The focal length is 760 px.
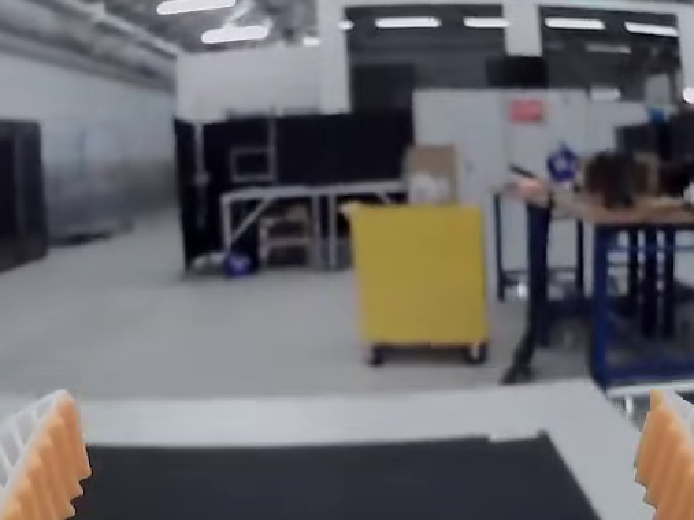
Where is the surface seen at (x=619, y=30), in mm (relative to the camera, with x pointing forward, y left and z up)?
(6453, -2583, 2222)

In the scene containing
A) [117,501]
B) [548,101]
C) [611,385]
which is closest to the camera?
[117,501]

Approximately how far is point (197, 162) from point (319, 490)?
666.1cm

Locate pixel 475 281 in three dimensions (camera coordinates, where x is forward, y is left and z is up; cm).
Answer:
(385.2, -66.1, -10.7)

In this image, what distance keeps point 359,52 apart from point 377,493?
23.119 feet

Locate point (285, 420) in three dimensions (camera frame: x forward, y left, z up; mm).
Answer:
(1072, 89, -232)

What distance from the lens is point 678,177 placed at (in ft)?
10.75

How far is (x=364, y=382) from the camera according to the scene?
372.8 centimetres

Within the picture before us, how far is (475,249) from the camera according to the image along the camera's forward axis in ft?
12.54

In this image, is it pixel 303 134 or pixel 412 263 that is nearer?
pixel 412 263

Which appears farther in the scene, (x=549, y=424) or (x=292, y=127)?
(x=292, y=127)

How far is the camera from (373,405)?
112.1 cm

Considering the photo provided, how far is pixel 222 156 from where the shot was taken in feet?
23.62

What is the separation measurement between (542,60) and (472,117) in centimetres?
92.2

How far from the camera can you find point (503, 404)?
1.09m

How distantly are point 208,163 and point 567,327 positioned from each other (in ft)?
13.45

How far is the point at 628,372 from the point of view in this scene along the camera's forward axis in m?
3.30

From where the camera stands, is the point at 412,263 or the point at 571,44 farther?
the point at 571,44

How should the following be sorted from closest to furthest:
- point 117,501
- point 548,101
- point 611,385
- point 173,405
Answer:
1. point 117,501
2. point 173,405
3. point 611,385
4. point 548,101

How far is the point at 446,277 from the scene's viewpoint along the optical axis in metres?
3.89

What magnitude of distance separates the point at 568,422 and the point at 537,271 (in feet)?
11.00

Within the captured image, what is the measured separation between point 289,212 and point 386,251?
315.4 cm

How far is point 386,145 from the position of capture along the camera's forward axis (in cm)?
681.1
